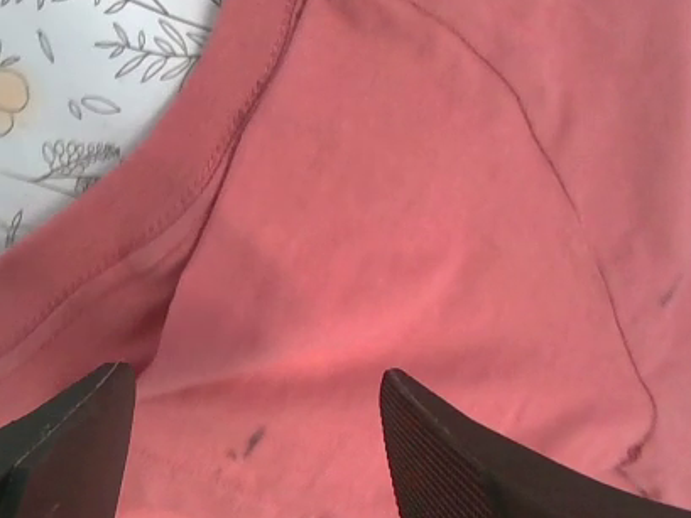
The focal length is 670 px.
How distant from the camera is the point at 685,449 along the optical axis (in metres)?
0.286

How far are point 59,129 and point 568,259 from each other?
0.162 metres

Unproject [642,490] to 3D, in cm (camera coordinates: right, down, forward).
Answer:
(12.5, 9.8, 29.0)

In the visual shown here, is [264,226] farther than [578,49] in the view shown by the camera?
No

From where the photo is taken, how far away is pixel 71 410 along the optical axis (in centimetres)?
10.5

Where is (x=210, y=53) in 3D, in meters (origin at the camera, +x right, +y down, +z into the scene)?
(-0.034, -0.051, 0.164)

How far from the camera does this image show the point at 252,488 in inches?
8.49

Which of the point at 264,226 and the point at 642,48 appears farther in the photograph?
the point at 642,48

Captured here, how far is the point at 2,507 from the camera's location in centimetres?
7.1

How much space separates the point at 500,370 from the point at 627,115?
3.55 inches

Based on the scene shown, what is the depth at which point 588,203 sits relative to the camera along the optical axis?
22.4 centimetres

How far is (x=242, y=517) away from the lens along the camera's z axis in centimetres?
21.8

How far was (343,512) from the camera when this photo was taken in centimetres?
23.5

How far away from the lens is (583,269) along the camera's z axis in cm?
23.2

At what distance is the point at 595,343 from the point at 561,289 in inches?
1.17

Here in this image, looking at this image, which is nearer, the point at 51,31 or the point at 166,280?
the point at 51,31

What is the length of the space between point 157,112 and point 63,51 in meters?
0.026

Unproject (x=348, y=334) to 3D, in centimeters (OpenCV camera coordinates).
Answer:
(0.1, 2.3, 20.4)

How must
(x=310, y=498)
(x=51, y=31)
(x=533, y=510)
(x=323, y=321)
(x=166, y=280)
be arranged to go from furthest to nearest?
(x=310, y=498) → (x=323, y=321) → (x=166, y=280) → (x=51, y=31) → (x=533, y=510)

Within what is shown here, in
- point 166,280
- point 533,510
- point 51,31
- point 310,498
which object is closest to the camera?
point 533,510

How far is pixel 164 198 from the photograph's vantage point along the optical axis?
0.549 ft

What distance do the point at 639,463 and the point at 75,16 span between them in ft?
0.865

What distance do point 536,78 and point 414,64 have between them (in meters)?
0.039
